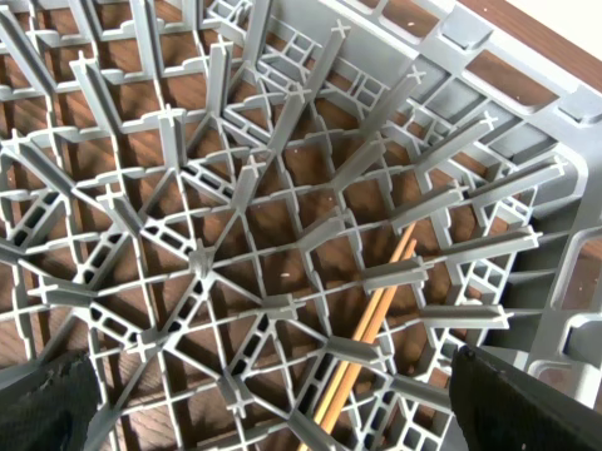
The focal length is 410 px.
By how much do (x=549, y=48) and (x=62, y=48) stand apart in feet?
1.44

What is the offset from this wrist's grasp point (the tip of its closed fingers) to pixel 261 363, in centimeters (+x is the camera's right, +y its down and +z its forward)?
(-1.9, 6.0, 18.1)

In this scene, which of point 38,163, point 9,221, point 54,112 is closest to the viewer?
point 38,163

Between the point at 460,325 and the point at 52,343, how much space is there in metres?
0.26

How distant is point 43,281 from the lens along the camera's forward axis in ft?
0.81

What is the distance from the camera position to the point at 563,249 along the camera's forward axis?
0.30 metres

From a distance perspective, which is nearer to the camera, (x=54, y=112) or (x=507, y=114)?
(x=54, y=112)

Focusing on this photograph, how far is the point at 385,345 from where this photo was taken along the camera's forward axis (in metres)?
0.29

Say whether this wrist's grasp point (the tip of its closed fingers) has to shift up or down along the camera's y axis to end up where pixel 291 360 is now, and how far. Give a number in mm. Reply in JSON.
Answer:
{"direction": "down", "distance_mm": 56}

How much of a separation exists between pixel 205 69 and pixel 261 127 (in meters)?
0.06

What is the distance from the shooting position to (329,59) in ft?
0.91

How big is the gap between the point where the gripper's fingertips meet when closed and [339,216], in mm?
164

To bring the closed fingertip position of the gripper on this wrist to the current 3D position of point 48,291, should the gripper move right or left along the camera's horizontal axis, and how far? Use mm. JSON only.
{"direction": "left", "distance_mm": 133}

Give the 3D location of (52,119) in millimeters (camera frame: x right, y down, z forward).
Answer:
(-171, -73, 265)

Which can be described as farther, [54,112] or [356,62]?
[356,62]

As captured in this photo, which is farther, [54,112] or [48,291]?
[54,112]

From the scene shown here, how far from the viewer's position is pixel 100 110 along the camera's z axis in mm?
242

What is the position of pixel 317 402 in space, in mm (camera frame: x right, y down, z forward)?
(11, 118, 272)

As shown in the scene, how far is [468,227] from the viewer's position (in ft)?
1.13

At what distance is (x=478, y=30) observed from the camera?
0.895 ft

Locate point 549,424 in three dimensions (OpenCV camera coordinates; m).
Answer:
(0.038, 0.031, 0.065)

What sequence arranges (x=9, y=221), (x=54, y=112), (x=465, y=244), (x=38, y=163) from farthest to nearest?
(x=465, y=244)
(x=54, y=112)
(x=9, y=221)
(x=38, y=163)

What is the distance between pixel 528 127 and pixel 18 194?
14.44 inches

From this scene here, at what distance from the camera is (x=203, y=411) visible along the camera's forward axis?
0.27m

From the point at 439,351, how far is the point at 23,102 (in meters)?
0.35

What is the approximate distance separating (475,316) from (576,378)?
0.197 feet

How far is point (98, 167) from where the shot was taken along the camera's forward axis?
280 mm
